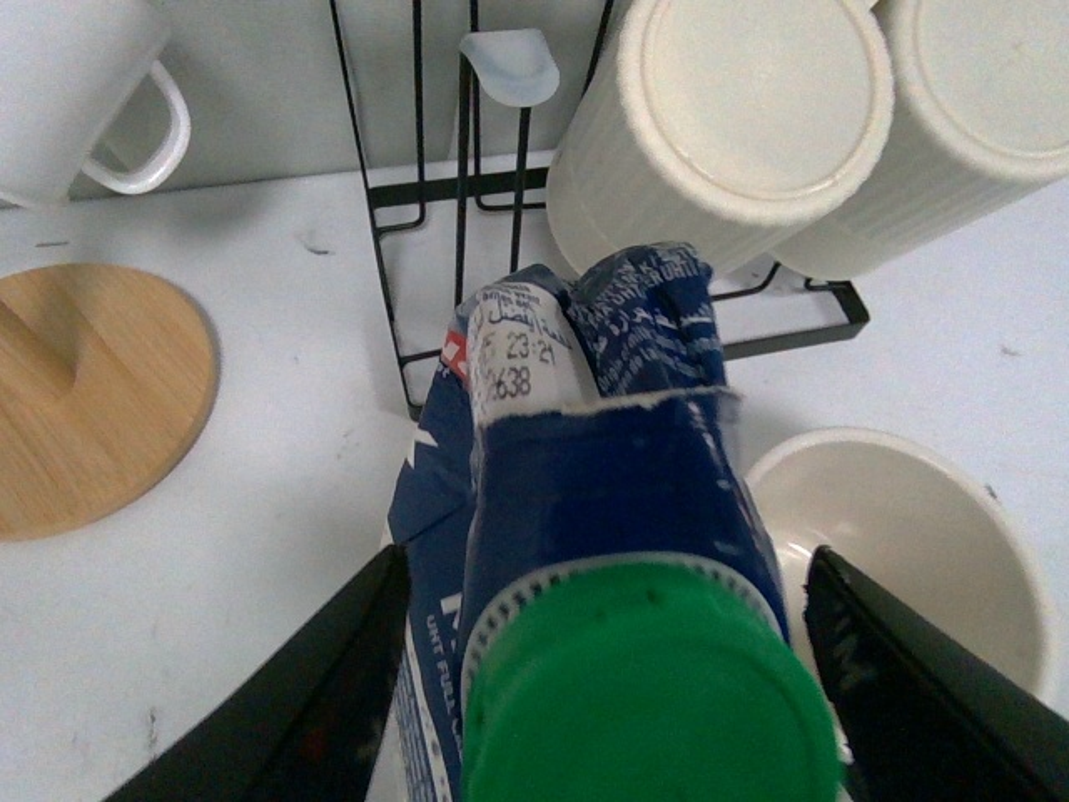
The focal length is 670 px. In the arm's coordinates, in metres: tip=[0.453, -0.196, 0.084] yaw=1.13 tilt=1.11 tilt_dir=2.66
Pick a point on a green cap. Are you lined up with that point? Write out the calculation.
Green cap: at (652, 692)
Spot straight below the gripper: (593, 551)
Gap right in the image ≈ -0.004 m
Gap up in the image ≈ -0.027 m
Image right, in the arm's axes = (cos(yaw), sin(yaw)) = (cos(1.13), sin(1.13)) = (0.427, 0.904)
Image up, in the arm's axes = (-sin(yaw), cos(yaw)) = (-0.904, 0.427)
Move = gap right · image right + gap up · image up = -0.004 · (0.427, 0.904) + (-0.027) · (-0.904, 0.427) = (0.023, -0.015) m
Target = tip + move = (0.453, -0.196) + (0.023, -0.015) = (0.476, -0.211) m
Length of the move = √(0.023² + (-0.015)²) = 0.027 m
Lined up (within 0.02 m)? 0.027 ≥ 0.02, so no
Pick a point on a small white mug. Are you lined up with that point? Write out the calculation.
Small white mug: at (75, 92)
Spot straight below the gripper: (593, 551)
Gap right in the image ≈ -0.137 m
Gap up in the image ≈ 0.136 m
Image right, in the arm's axes = (cos(yaw), sin(yaw)) = (cos(1.13), sin(1.13)) = (0.427, 0.904)
Image up, in the arm's axes = (-sin(yaw), cos(yaw)) = (-0.904, 0.427)
Move = gap right · image right + gap up · image up = -0.137 · (0.427, 0.904) + 0.136 · (-0.904, 0.427) = (-0.181, -0.066) m
Target = tip + move = (0.453, -0.196) + (-0.181, -0.066) = (0.272, -0.262) m
Length of the move = √((-0.181)² + (-0.066)²) = 0.193 m
Lined up (within 0.02 m)? 0.193 ≥ 0.02, so no
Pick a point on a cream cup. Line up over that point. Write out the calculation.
Cream cup: at (902, 535)
Spot straight below the gripper: (593, 551)
Gap right in the image ≈ 0.129 m
Gap up in the image ≈ 0.053 m
Image right, in the arm's axes = (cos(yaw), sin(yaw)) = (cos(1.13), sin(1.13)) = (0.427, 0.904)
Image up, in the arm's axes = (-sin(yaw), cos(yaw)) = (-0.904, 0.427)
Move = gap right · image right + gap up · image up = 0.129 · (0.427, 0.904) + 0.053 · (-0.904, 0.427) = (0.007, 0.139) m
Target = tip + move = (0.453, -0.196) + (0.007, 0.139) = (0.460, -0.057) m
Length of the move = √(0.007² + 0.139²) = 0.139 m
Lined up before the move (within 0.02 m)? 0.139 ≥ 0.02, so no
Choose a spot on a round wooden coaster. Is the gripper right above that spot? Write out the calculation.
Round wooden coaster: at (84, 393)
Spot straight below the gripper: (593, 551)
Gap right in the image ≈ -0.178 m
Gap up in the image ≈ 0.113 m
Image right, in the arm's axes = (cos(yaw), sin(yaw)) = (cos(1.13), sin(1.13)) = (0.427, 0.904)
Image up, in the arm's axes = (-sin(yaw), cos(yaw)) = (-0.904, 0.427)
Move = gap right · image right + gap up · image up = -0.178 · (0.427, 0.904) + 0.113 · (-0.904, 0.427) = (-0.178, -0.113) m
Target = tip + move = (0.453, -0.196) + (-0.178, -0.113) = (0.275, -0.309) m
Length of the move = √((-0.178)² + (-0.113)²) = 0.211 m
Lined up (within 0.02 m)? 0.211 ≥ 0.02, so no
